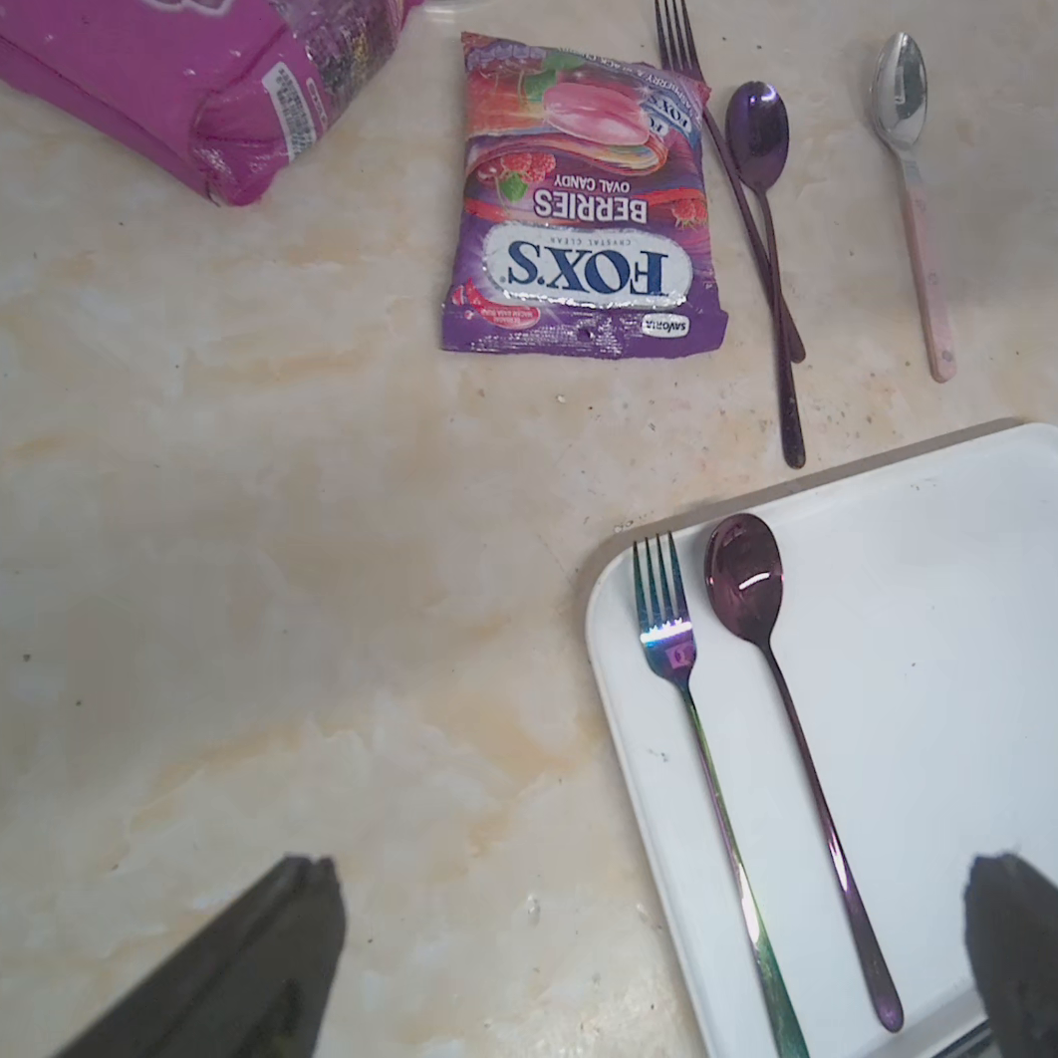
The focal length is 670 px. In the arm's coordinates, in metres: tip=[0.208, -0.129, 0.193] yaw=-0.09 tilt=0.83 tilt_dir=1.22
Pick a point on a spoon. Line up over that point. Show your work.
Spoon: pixel (743, 553)
Going straight down, the gripper lands at: (495, 773)
Gap right in the image: about 0.098 m
Gap up in the image: about 0.082 m
Image right, in the arm's axes = (cos(yaw), sin(yaw)) = (cos(-0.09), sin(-0.09)) = (0.996, -0.090)
Image up, in the arm's axes = (-sin(yaw), cos(yaw)) = (0.090, 0.996)
Move = gap right * image right + gap up * image up = 0.098 * (0.996, -0.090) + 0.082 * (0.090, 0.996) = (0.105, 0.073) m
New position = tip + move = (0.208, -0.129) + (0.105, 0.073) = (0.313, -0.056) m
Length of the move = sqrt(0.105^2 + 0.073^2) = 0.128 m
Lined up to begin with (within 0.02 m)? 0.128 >= 0.02, so no
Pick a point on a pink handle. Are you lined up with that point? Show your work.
Pink handle: pixel (923, 254)
Going straight down, the gripper lands at: (495, 773)
Gap right in the image: about 0.228 m
Gap up in the image: about 0.257 m
Image right, in the arm's axes = (cos(yaw), sin(yaw)) = (cos(-0.09), sin(-0.09)) = (0.996, -0.090)
Image up, in the arm's axes = (-sin(yaw), cos(yaw)) = (0.090, 0.996)
Move = gap right * image right + gap up * image up = 0.228 * (0.996, -0.090) + 0.257 * (0.090, 0.996) = (0.250, 0.235) m
New position = tip + move = (0.208, -0.129) + (0.250, 0.235) = (0.458, 0.106) m
Length of the move = sqrt(0.250^2 + 0.235^2) = 0.343 m
Lined up (within 0.02 m)? 0.343 >= 0.02, so no
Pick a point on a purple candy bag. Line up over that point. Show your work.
Purple candy bag: pixel (584, 263)
Going straight down, the gripper lands at: (495, 773)
Gap right in the image: about 0.025 m
Gap up in the image: about 0.201 m
Image right, in the arm's axes = (cos(yaw), sin(yaw)) = (cos(-0.09), sin(-0.09)) = (0.996, -0.090)
Image up, in the arm's axes = (-sin(yaw), cos(yaw)) = (0.090, 0.996)
Move = gap right * image right + gap up * image up = 0.025 * (0.996, -0.090) + 0.201 * (0.090, 0.996) = (0.043, 0.198) m
New position = tip + move = (0.208, -0.129) + (0.043, 0.198) = (0.251, 0.069) m
Length of the move = sqrt(0.043^2 + 0.198^2) = 0.203 m
Lined up to begin with (within 0.02 m)? 0.203 >= 0.02, so no
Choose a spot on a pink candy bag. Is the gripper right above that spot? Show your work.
Pink candy bag: pixel (192, 1)
Going straight down, the gripper lands at: (495, 773)
Gap right in the image: about -0.130 m
Gap up in the image: about 0.249 m
Image right, in the arm's axes = (cos(yaw), sin(yaw)) = (cos(-0.09), sin(-0.09)) = (0.996, -0.090)
Image up, in the arm's axes = (-sin(yaw), cos(yaw)) = (0.090, 0.996)
Move = gap right * image right + gap up * image up = -0.130 * (0.996, -0.090) + 0.249 * (0.090, 0.996) = (-0.107, 0.260) m
New position = tip + move = (0.208, -0.129) + (-0.107, 0.260) = (0.101, 0.131) m
Length of the move = sqrt((-0.107)^2 + 0.260^2) = 0.281 m
Lined up (within 0.02 m)? 0.281 >= 0.02, so no
